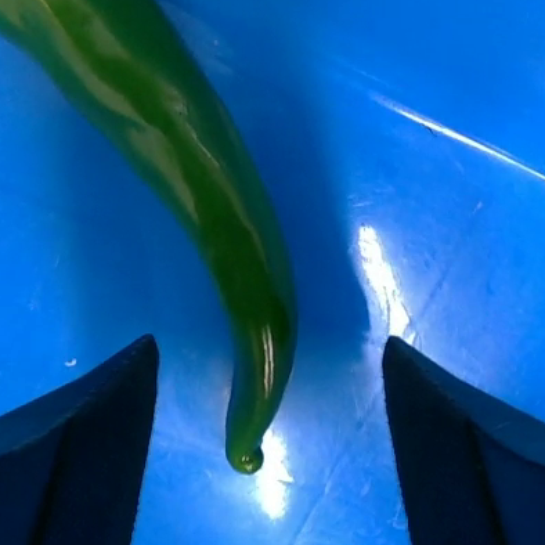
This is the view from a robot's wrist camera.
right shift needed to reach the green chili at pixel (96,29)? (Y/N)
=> N
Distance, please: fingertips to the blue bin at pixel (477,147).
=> ~86 mm
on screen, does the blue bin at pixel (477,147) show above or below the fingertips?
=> above
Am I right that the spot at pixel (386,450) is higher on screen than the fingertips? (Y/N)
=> N
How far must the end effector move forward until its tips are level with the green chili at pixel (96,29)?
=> ~37 mm
